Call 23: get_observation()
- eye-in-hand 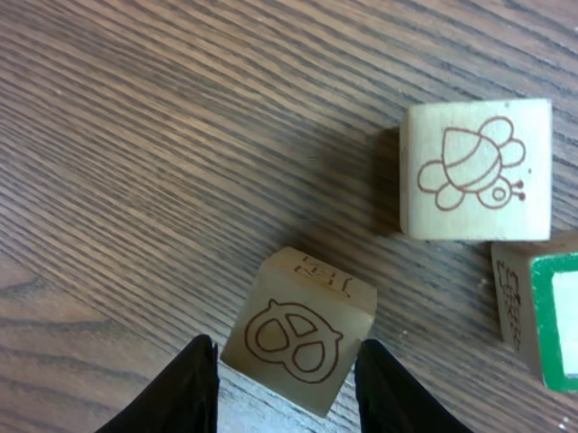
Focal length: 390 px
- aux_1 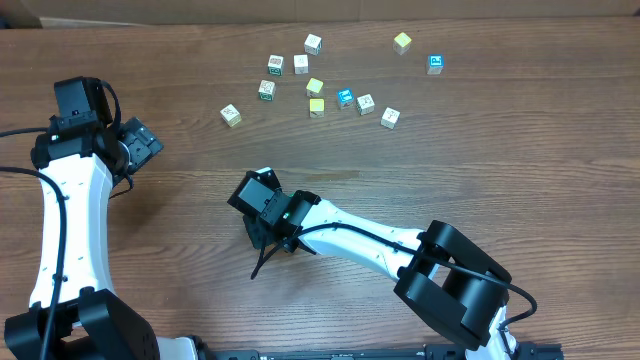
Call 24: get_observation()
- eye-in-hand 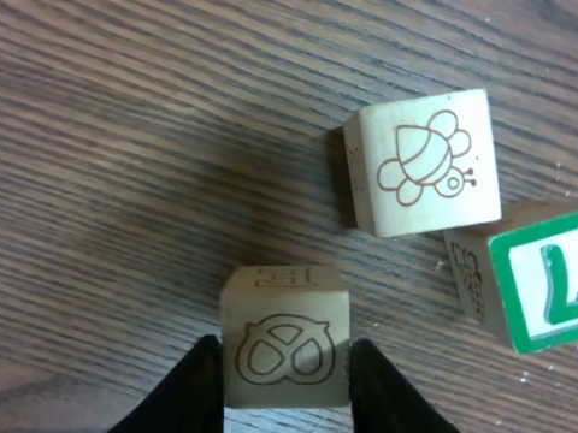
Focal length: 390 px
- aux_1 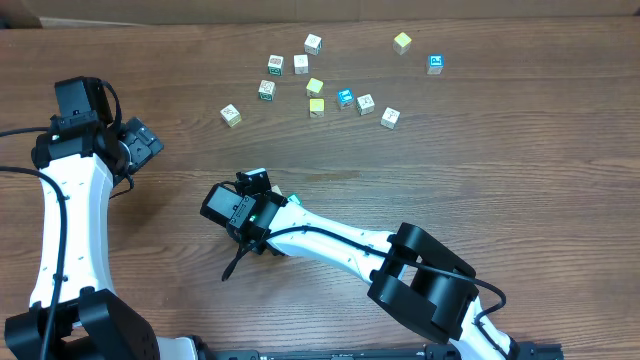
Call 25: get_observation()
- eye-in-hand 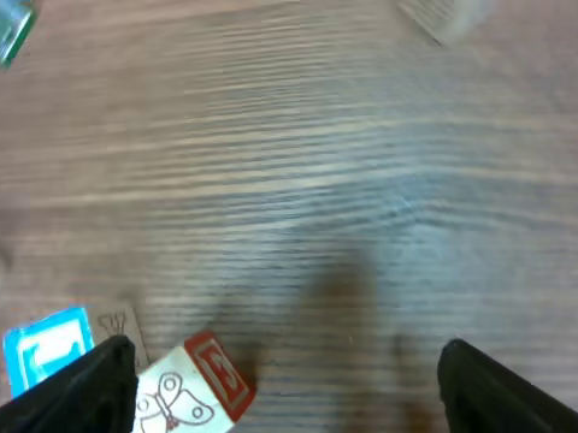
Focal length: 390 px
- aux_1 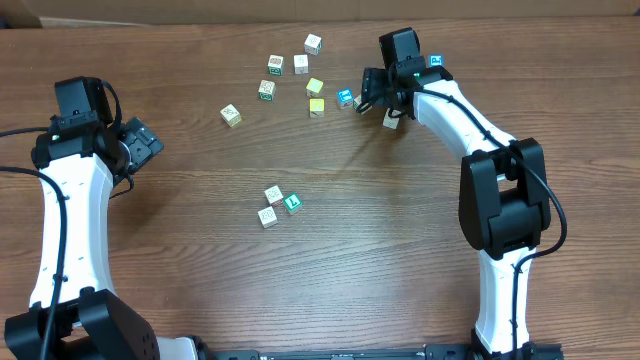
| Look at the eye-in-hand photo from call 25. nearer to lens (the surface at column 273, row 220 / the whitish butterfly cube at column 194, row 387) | whitish butterfly cube at column 194, row 387 |
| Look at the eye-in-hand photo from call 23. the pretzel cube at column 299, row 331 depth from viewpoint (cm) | 8.9 |
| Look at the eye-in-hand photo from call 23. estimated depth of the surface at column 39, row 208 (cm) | 14.4 |
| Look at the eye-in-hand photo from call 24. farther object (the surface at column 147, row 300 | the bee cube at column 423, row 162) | surface at column 147, row 300 |
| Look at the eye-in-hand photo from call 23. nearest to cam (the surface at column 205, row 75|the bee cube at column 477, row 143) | bee cube at column 477, row 143 |
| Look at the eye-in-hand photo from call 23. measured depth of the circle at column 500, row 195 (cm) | 8.2 |
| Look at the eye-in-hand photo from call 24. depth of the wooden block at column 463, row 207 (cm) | 8.7 |
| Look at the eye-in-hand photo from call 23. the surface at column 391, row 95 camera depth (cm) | 11.4 |
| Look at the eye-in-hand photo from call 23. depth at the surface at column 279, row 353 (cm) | 9.0 |
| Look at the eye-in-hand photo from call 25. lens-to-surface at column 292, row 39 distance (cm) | 16.5 |
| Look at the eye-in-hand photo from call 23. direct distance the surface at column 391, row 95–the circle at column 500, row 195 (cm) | 4.7 |
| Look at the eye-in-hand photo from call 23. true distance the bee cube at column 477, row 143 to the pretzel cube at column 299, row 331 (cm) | 5.7 |
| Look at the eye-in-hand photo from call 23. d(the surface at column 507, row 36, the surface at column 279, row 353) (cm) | 10.4 |
